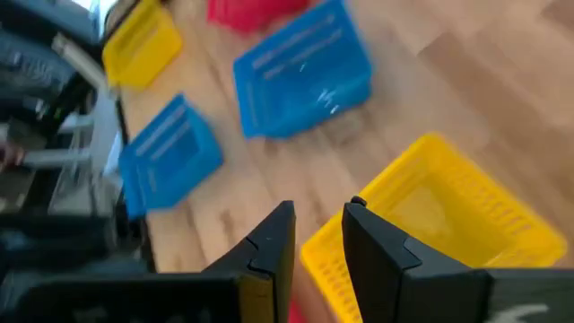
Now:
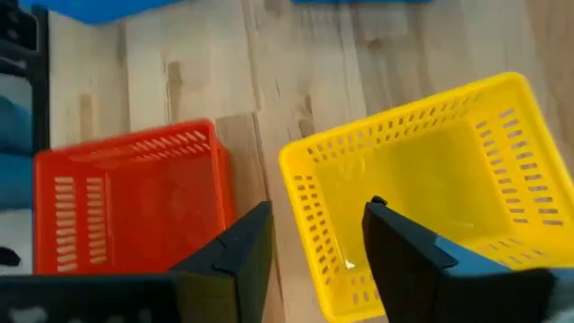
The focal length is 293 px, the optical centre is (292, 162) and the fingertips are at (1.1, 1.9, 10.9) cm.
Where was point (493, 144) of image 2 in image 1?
[457, 181]
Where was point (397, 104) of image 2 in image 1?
[376, 174]
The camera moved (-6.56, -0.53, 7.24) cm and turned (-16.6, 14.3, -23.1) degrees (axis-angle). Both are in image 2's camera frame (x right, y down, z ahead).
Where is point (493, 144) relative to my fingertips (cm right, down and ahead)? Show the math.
Same point in image 1: (457, 181)
Lens distortion: small
Corrected for the turn = (457, 181) rotated by (16.6, -14.3, 23.1) degrees = (370, 143)
Shift in x = 370 − 493 = -123 px
Pixels from centre = 370 − 292 = 78 px
Depth = (focal length × move right − pixels from centre × move ahead) ÷ shift = (293 × (-6.56) − 78 × 7.24) ÷ (-123) = (-1922.08 − 564.72) ÷ (-123) = -2486.8 ÷ (-123) = 20.2 cm
Right of the camera ≈ 14.1 cm
Down from the camera ≈ -1.2 cm
Offset = (right, down, depth) − fingertips = (14.1, -1.2, 20.2) − (1.1, 1.9, 10.9) = (13.0, -3.1, 9.3) cm
Would the fingertips close on that exact spot? no
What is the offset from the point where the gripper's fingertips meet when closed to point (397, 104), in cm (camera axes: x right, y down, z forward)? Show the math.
Same point in image 1: (376, 174)
Lens distortion: small
Corrected for the turn = (376, 174) rotated by (16.6, -14.3, 23.1) degrees = (309, 108)
Shift in x = 309 − 397 = -88 px
Pixels from centre = 309 − 292 = 17 px
Depth = (focal length × move right − pixels from centre × move ahead) ÷ shift = (293 × (-6.56) − 17 × 7.24) ÷ (-88) = (-1922.08 − 123.08) ÷ (-88) = -2045.16 ÷ (-88) = 23.2 cm
Right of the camera = (x − centre x) × depth ÷ focal length = (397 − 292) × 23.2 ÷ 293 = 8.3 cm
Down from the camera = (y − centre y) × depth ÷ focal length = (104 − 162) × 23.2 ÷ 293 = -4.6 cm
Offset = (right, down, depth) − fingertips = (8.3, -4.6, 23.2) − (1.1, 1.9, 10.9) = (7.2, -6.5, 12.3) cm
Would the fingertips close on that exact spot? no
